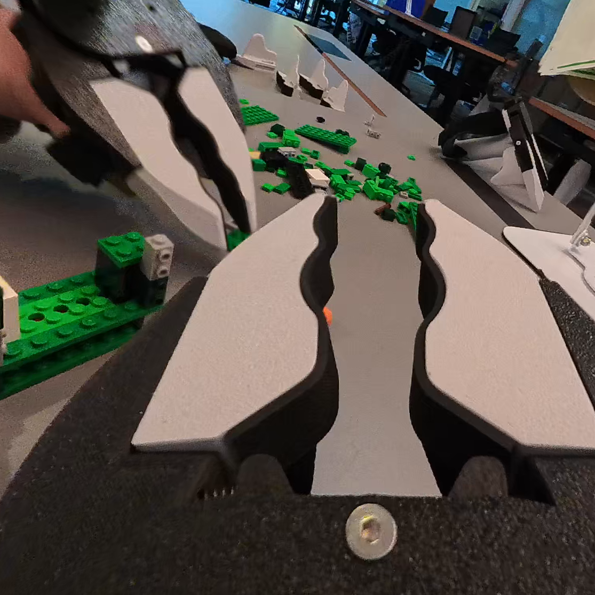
Looking through the camera, the point at [457, 412] is about 2.6 inches away.
Straight-line distance, the point at [45, 308] to the point at [498, 71]: 150.7 inches.
The point at [10, 129] has a depth from the camera of 10.5 inches.
The 3D distance between the point at [10, 129] and the point at [332, 84] comes to 28.6 inches.
